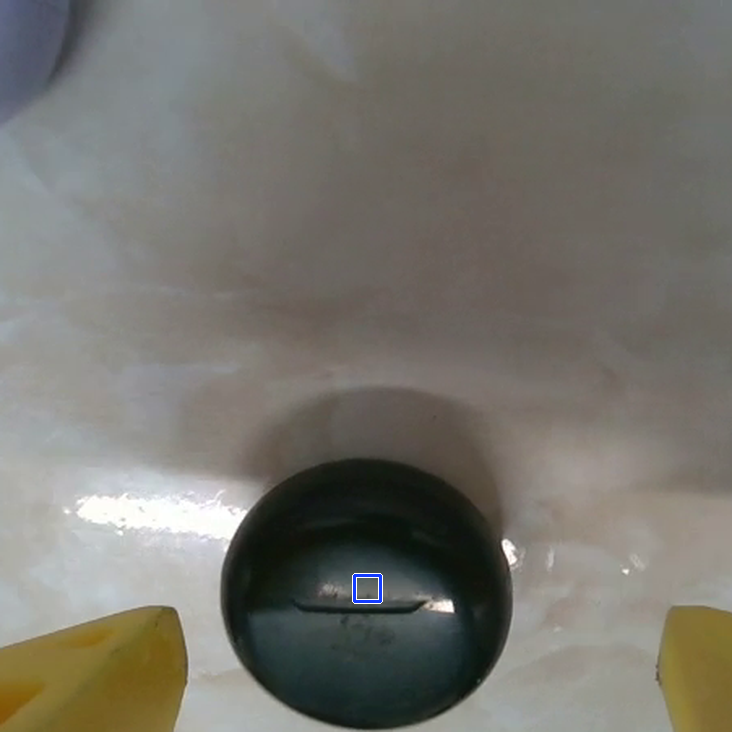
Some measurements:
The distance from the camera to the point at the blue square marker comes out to 10 centimeters.
